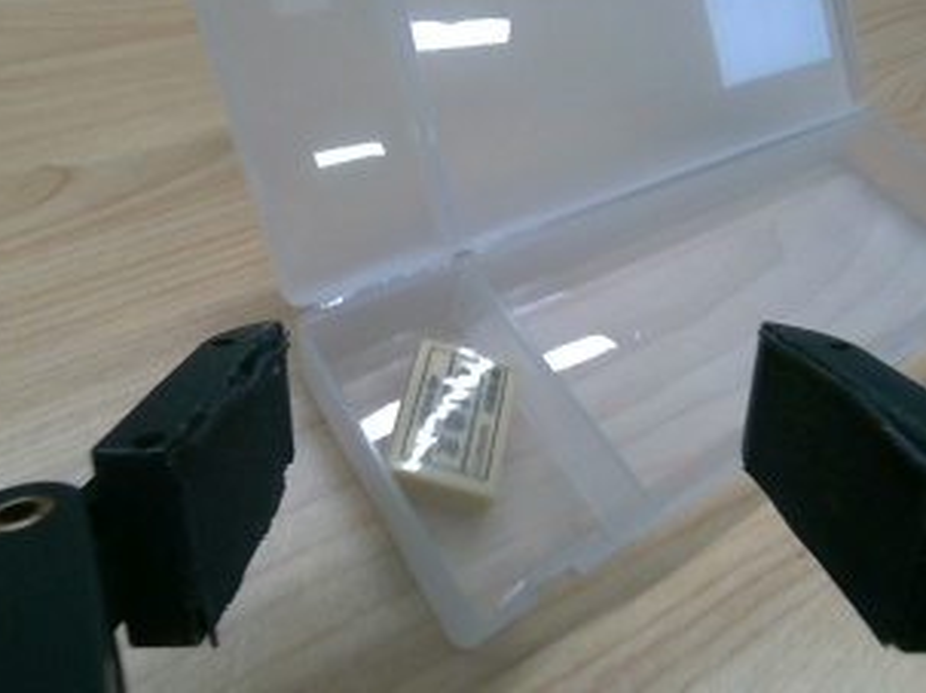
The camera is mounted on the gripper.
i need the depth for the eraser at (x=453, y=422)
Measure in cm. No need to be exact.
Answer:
Depth: 14 centimetres.
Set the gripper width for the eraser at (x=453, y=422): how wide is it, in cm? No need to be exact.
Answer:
2 centimetres, roughly.
